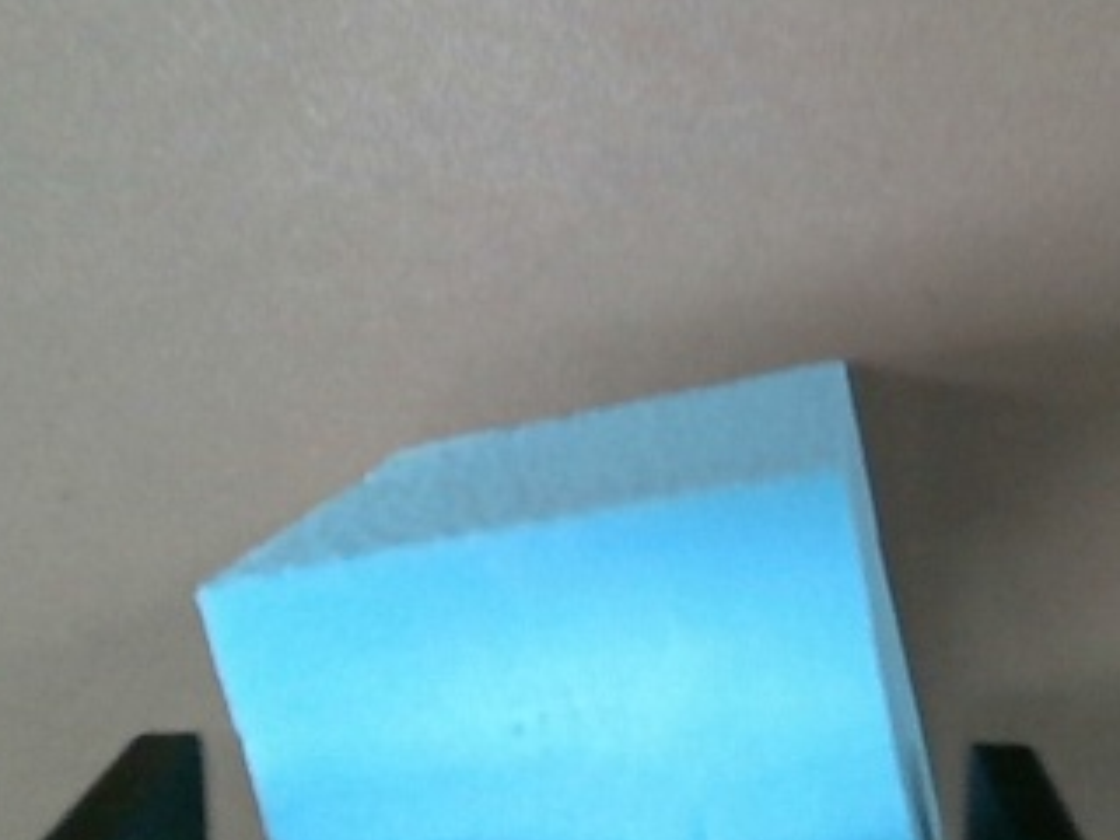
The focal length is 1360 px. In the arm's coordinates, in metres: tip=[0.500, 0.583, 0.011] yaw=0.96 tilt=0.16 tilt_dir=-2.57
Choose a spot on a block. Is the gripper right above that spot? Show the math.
Block: at (593, 768)
Going straight down, the gripper lands at: (598, 774)
Offset right in the picture ≈ 0.009 m
Offset up in the picture ≈ 0.020 m
Picture right, in the arm's axes = (cos(yaw), sin(yaw)) = (cos(0.96), sin(0.96)) = (0.574, 0.819)
Picture up, in the arm's axes = (-sin(yaw), cos(yaw)) = (-0.819, 0.574)
Move = offset right · picture right + offset up · picture up = 0.009 · (0.574, 0.819) + 0.020 · (-0.819, 0.574) = (-0.011, 0.019) m
Goal = tip + move = (0.500, 0.583) + (-0.011, 0.019) = (0.489, 0.602) m
Distance to move = √((-0.011)² + 0.019²) = 0.022 m
Lined up (within 0.02 m)? 0.022 ≥ 0.02, so no
